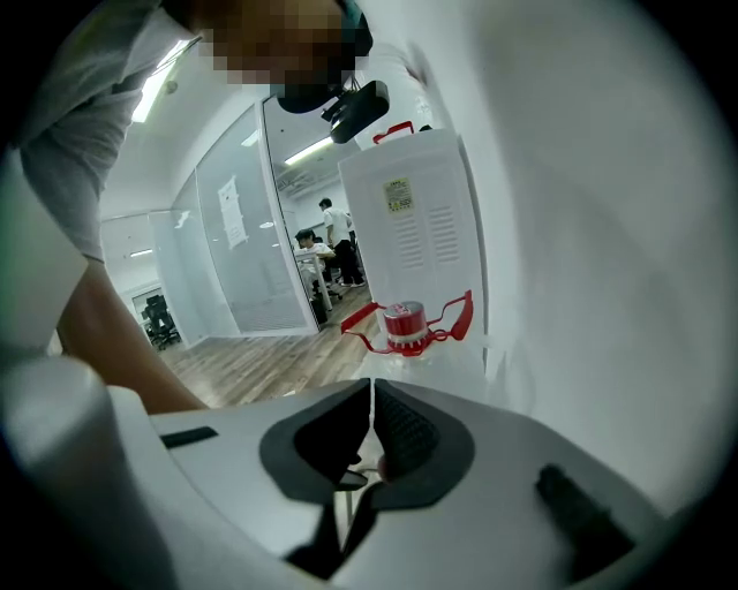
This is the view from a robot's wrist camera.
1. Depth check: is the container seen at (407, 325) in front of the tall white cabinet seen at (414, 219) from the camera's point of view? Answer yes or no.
yes
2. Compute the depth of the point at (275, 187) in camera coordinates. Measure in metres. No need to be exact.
1.23
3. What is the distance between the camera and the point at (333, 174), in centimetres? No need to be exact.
356
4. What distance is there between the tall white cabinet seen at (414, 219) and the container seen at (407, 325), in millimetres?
242
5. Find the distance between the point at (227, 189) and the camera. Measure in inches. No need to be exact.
52
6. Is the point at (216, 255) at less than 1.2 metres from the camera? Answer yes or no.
no
